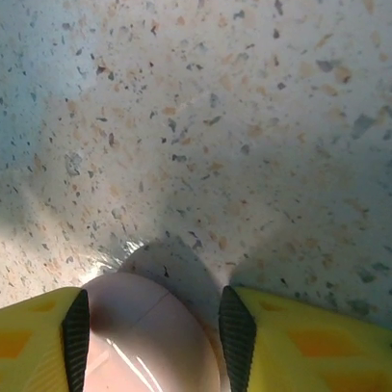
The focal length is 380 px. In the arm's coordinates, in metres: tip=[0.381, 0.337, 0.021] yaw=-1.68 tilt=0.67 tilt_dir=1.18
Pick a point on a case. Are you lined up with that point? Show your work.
Case: pixel (150, 349)
Spot straight below the gripper: (156, 304)
Error right in the picture ≈ 0.004 m
Error up in the picture ≈ -0.007 m
Picture right, in the arm's axes = (cos(yaw), sin(yaw)) = (cos(-1.68), sin(-1.68)) = (-0.109, -0.994)
Picture up, in the arm's axes = (-sin(yaw), cos(yaw)) = (0.994, -0.109)
Move = error right · picture right + error up · picture up = 0.004 · (-0.109, -0.994) + (-0.007) · (0.994, -0.109) = (-0.007, -0.003) m
Target = tip + move = (0.381, 0.337) + (-0.007, -0.003) = (0.374, 0.334) m
Distance to move = √((-0.007)² + (-0.003)²) = 0.008 m
Lined up (within 0.02 m)? 0.008 < 0.02, so yes
